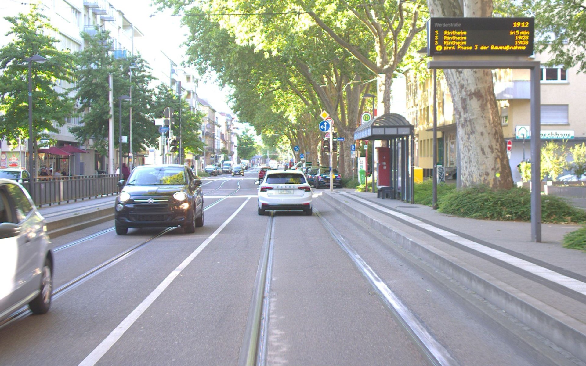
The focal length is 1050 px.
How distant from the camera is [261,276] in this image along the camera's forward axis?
14540 millimetres

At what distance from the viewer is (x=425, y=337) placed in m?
9.44

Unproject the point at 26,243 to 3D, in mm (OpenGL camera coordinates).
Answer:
(-2459, -594, -9717)

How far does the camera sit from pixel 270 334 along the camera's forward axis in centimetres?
958

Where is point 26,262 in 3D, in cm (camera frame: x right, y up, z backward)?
(-243, -76, -961)

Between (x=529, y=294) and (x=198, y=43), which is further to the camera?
(x=198, y=43)

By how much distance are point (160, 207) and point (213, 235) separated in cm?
154

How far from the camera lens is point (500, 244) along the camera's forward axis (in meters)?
16.0

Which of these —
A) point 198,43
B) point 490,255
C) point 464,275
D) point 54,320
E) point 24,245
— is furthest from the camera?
point 198,43

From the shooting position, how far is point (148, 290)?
12.8 meters

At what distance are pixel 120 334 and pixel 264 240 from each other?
12.0 m

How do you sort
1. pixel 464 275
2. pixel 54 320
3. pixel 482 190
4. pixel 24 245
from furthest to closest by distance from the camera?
pixel 482 190 > pixel 464 275 > pixel 54 320 > pixel 24 245

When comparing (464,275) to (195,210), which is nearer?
(464,275)

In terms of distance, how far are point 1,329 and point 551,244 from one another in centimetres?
986

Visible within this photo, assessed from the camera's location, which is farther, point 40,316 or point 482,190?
point 482,190

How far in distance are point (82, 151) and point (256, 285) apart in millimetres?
67371

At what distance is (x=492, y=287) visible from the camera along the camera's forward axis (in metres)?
10.7

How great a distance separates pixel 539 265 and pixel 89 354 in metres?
6.21

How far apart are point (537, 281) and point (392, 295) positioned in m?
2.07

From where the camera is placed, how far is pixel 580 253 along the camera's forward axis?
578 inches

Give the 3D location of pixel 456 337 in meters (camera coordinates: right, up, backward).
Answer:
(1.46, -1.39, -9.25)

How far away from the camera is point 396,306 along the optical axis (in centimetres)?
1158

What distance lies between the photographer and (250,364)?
8194mm
